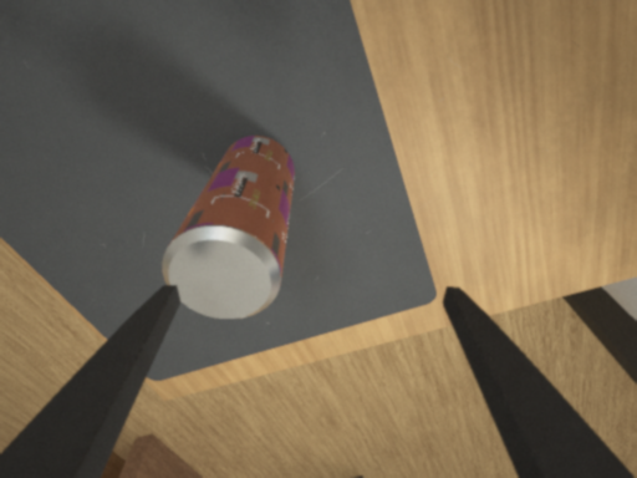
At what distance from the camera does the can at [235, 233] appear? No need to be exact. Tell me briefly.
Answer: About 0.15 metres from the camera.
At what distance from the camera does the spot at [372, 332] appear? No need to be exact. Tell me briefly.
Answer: About 0.37 metres from the camera.
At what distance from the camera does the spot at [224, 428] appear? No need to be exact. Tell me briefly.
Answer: About 1.84 metres from the camera.
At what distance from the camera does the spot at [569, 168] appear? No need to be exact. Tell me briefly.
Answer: About 0.28 metres from the camera.
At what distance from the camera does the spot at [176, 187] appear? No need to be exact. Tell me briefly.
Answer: About 0.28 metres from the camera.
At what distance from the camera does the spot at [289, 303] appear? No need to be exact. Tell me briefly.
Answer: About 0.35 metres from the camera.
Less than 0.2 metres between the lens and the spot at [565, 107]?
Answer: no
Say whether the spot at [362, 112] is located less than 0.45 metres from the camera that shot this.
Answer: yes
